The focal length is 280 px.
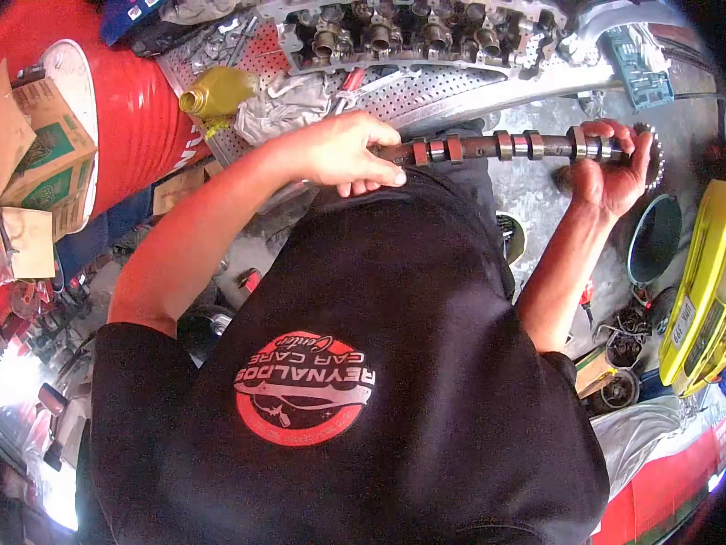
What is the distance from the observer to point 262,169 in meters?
0.212

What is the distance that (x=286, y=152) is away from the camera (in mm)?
213

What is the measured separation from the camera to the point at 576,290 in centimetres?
25.9

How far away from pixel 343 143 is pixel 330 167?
25 mm

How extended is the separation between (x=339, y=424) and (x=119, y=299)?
237 millimetres

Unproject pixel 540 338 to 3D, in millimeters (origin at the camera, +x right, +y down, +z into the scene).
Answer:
(225, 80, 294)

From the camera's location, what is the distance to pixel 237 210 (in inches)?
8.94

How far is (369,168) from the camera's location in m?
0.238

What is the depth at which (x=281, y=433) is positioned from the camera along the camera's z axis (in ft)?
0.390

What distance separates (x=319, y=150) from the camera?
8.74 inches

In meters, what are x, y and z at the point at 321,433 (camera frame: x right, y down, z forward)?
(-0.019, 0.079, 0.120)

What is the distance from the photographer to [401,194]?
11.77 inches

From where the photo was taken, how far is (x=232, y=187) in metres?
0.210

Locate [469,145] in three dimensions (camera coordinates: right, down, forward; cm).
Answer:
(10.5, -12.3, 23.9)
